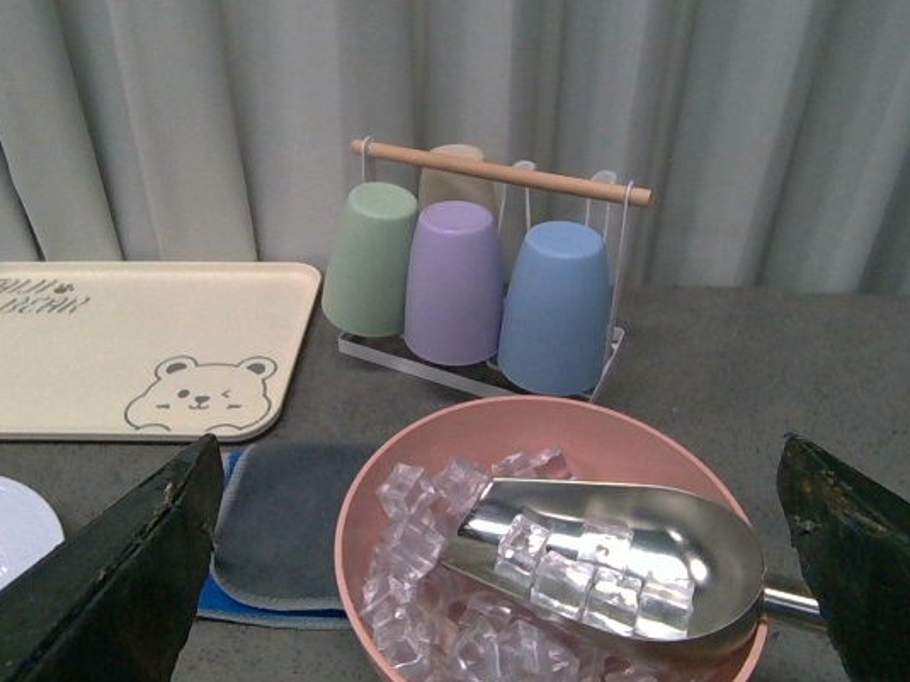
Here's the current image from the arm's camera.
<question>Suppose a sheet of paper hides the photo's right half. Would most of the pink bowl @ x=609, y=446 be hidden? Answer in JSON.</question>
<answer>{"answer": "yes"}</answer>
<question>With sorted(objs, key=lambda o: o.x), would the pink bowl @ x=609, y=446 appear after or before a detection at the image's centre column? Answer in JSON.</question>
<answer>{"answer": "after"}</answer>
